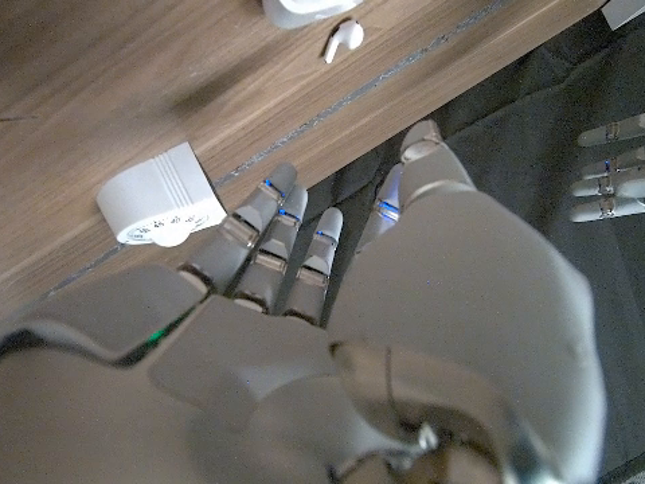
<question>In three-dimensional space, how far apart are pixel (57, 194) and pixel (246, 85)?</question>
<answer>From pixel (57, 194) to pixel (246, 85) it is 0.144 meters.</answer>
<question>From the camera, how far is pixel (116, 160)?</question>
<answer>The range from the camera to pixel (116, 160) is 0.204 meters.</answer>
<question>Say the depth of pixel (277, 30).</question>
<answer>From where the picture was taken, pixel (277, 30) is about 0.179 meters away.</answer>
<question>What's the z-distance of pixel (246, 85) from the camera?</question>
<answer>Pixel (246, 85) sits 0.208 meters from the camera.</answer>
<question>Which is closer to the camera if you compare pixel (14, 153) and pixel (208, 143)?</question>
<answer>Of pixel (14, 153) and pixel (208, 143), the camera is closer to pixel (14, 153).</answer>
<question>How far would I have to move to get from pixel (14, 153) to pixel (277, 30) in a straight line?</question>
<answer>The distance separating pixel (14, 153) and pixel (277, 30) is roughly 0.154 meters.</answer>
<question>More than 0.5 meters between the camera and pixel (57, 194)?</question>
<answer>no</answer>
